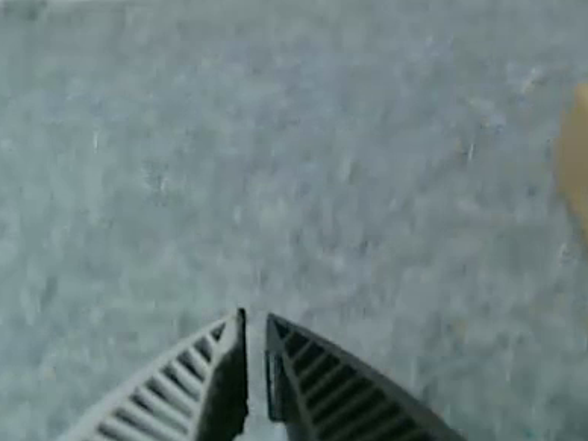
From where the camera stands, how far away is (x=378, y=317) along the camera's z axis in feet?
0.904

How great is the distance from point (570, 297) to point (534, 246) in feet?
0.101

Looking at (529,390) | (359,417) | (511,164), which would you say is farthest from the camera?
(511,164)

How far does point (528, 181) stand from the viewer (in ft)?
1.089

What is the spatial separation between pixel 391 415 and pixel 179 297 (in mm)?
200

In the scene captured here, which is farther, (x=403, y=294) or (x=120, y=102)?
(x=120, y=102)

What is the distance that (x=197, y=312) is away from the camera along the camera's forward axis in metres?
0.284

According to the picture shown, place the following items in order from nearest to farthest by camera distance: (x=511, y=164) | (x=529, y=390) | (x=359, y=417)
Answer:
(x=359, y=417) < (x=529, y=390) < (x=511, y=164)

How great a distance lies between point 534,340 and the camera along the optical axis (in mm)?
263

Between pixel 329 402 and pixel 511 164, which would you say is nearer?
pixel 329 402

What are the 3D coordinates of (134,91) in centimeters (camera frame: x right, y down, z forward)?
(-9.5, -7.7, 41.0)

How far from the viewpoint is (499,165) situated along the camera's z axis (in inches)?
13.47

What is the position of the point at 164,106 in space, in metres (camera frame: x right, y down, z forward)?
(-0.075, -0.066, 0.397)

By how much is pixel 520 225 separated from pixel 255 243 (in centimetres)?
12.1

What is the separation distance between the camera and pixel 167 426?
0.097m

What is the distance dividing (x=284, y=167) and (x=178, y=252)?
0.246ft

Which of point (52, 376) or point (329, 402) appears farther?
point (52, 376)

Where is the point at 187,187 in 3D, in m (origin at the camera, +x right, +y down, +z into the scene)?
(-0.053, -0.017, 0.343)

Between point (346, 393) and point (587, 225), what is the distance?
23.3cm

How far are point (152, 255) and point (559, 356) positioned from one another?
0.177 m

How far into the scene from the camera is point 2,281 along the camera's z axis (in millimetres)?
308

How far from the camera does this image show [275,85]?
405 mm

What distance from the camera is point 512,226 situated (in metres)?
0.309
